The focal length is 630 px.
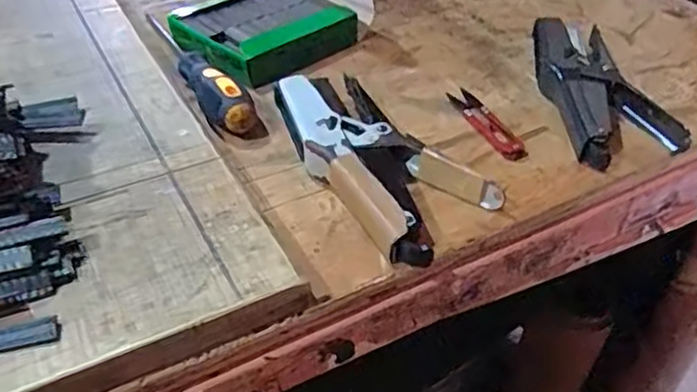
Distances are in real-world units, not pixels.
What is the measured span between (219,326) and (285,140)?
0.616ft

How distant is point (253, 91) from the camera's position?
0.540m

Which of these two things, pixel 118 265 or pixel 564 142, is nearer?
pixel 118 265

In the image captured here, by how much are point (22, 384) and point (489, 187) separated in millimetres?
283

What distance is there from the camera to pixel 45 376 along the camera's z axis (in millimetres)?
308

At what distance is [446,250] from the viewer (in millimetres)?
398

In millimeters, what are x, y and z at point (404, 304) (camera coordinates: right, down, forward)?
(36, 69, 397)

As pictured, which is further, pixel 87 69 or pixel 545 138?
pixel 87 69

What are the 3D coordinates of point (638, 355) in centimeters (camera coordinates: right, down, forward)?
(41.3, 22.7, 85.3)

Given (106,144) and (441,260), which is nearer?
(441,260)

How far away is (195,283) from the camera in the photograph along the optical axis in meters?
0.350

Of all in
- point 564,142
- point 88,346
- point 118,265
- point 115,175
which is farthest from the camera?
point 564,142

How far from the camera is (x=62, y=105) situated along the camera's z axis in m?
0.472

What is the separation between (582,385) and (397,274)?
0.639 metres

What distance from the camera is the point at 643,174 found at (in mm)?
465

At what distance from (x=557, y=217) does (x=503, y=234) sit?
0.051m

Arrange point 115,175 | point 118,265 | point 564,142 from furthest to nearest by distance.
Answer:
1. point 564,142
2. point 115,175
3. point 118,265

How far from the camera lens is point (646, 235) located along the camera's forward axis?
1.697 ft

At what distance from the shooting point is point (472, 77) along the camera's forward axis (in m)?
0.564

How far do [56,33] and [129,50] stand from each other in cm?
7.5

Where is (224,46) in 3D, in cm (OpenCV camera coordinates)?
(-10.1, -12.4, 55.1)

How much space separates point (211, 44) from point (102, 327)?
0.303m

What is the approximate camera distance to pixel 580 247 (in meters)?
0.473
